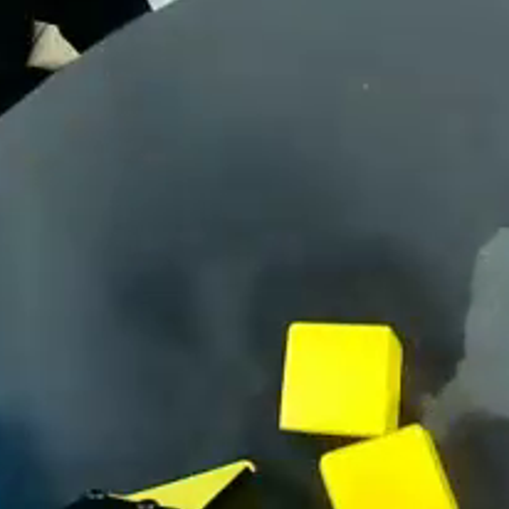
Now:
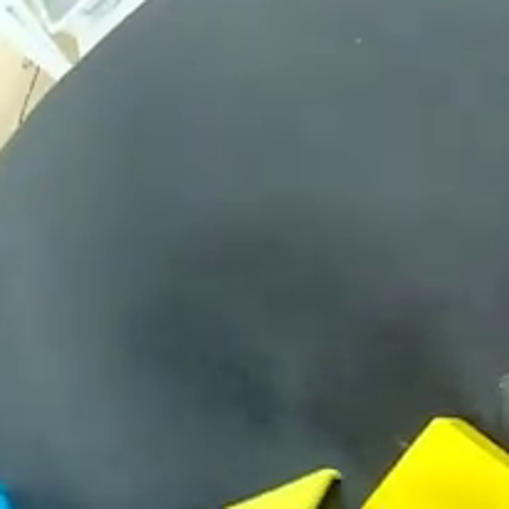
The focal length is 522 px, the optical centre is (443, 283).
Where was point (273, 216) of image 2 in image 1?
[258, 224]
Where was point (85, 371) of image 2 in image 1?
[67, 322]
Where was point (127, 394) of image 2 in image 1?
[103, 349]
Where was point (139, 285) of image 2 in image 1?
[131, 257]
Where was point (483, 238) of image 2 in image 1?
[429, 280]
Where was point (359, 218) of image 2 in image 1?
[330, 242]
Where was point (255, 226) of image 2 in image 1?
[242, 229]
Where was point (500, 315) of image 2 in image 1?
[430, 346]
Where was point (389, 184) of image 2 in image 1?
[361, 218]
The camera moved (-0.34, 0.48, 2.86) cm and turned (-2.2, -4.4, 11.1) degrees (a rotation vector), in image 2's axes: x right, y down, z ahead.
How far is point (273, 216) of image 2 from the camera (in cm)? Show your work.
Same point in image 1: (258, 224)
Lens distortion: too large to triangulate
Depth by eye ≈ 16.1 cm
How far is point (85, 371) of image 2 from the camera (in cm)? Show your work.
Same point in image 1: (67, 322)
Lens distortion: too large to triangulate
Depth by eye ≈ 15.9 cm
